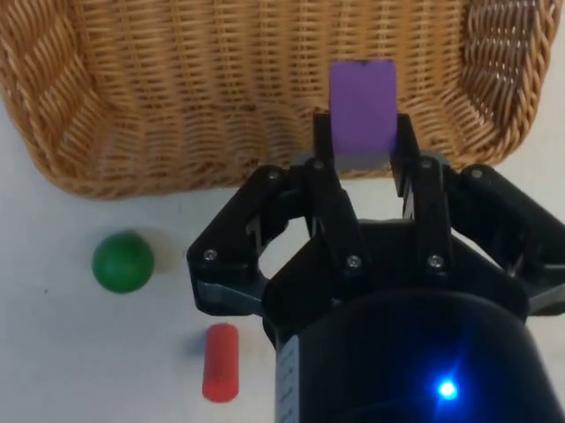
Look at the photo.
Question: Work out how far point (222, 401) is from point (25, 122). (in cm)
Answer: approx 25.6 cm

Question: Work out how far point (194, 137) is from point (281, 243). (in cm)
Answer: approx 12.7 cm

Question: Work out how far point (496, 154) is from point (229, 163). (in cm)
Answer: approx 16.5 cm

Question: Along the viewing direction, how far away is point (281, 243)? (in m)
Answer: About 0.435 m.

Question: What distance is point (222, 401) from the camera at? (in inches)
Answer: Somewhere near 17.0 in.

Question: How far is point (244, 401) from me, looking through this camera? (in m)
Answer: Looks like 0.526 m.

